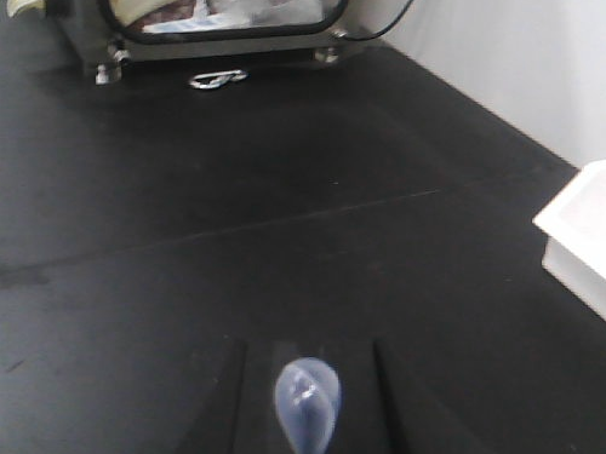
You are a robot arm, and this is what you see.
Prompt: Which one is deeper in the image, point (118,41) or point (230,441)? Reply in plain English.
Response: Point (118,41) is further away.

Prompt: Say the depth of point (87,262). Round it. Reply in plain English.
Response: Around 0.56m.

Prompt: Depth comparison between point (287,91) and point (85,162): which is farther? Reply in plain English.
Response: Point (287,91) is farther.

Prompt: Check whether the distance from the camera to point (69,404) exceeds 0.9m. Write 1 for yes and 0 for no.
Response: 0

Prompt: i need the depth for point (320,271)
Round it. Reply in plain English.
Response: Maybe 0.58m.

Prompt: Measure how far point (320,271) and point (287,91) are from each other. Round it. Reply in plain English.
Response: Around 0.42m, point to point.

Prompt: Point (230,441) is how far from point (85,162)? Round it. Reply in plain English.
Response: Around 0.67m, point to point.

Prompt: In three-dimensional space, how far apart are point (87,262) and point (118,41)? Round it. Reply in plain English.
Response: About 0.40m apart.

